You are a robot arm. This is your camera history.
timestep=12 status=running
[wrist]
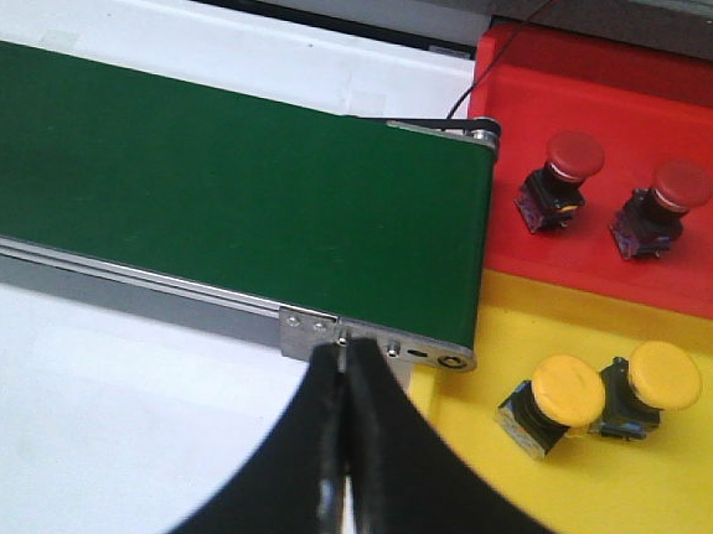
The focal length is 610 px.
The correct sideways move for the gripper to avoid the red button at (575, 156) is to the left.
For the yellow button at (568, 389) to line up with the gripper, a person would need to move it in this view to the left.
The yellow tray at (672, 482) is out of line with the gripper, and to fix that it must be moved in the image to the left.
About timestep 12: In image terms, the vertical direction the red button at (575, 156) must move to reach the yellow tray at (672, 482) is down.
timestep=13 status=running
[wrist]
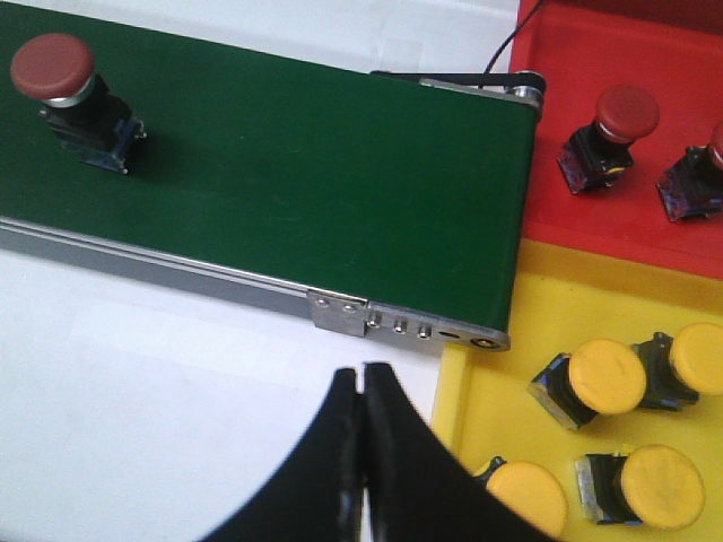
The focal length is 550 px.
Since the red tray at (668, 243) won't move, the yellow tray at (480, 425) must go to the right in the image to meet it.
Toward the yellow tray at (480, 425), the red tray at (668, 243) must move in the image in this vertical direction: down.
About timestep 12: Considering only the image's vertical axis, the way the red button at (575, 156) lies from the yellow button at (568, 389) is up.
